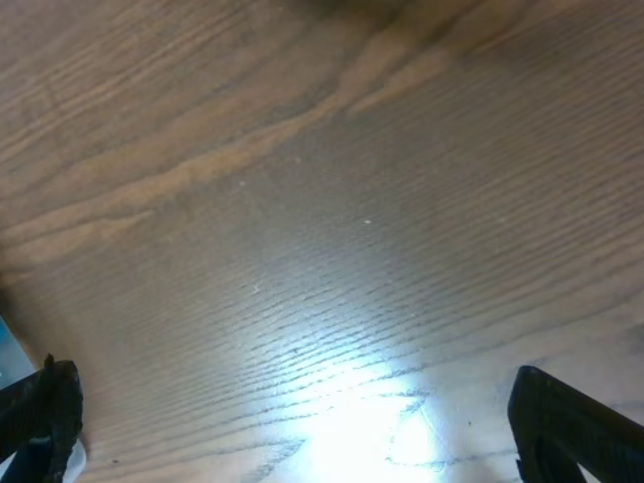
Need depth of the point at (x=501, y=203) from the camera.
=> About 25.7cm.
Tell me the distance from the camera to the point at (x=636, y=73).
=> Maybe 23.9cm.
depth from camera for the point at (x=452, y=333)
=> The depth is 27.4cm.
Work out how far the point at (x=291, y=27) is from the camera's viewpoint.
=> That's 25.0cm.
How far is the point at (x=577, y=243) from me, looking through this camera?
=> Maybe 25.8cm.
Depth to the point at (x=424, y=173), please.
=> Somewhere near 25.8cm.
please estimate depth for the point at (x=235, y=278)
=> Around 28.0cm.
